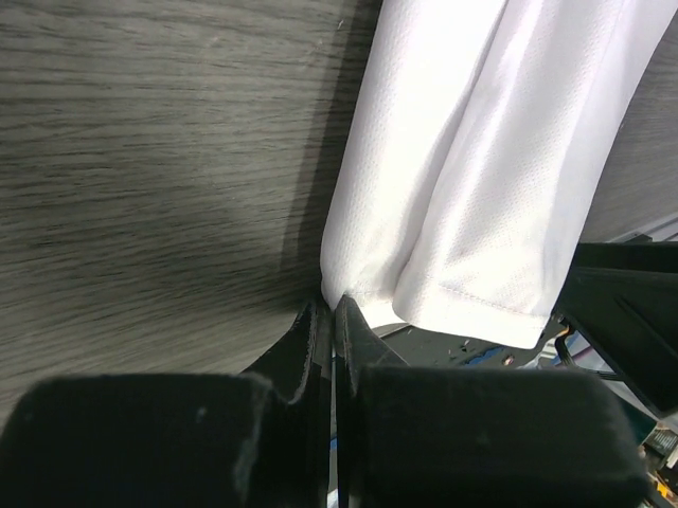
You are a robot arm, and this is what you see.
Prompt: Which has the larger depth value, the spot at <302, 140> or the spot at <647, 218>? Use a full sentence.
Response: Given the spot at <302, 140> and the spot at <647, 218>, the farther one from the lens is the spot at <647, 218>.

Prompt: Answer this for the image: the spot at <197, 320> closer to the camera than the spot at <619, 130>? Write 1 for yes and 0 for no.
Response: 1

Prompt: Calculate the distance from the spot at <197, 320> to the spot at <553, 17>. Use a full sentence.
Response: The spot at <553, 17> lies at a distance from the spot at <197, 320> of about 16.4 centimetres.

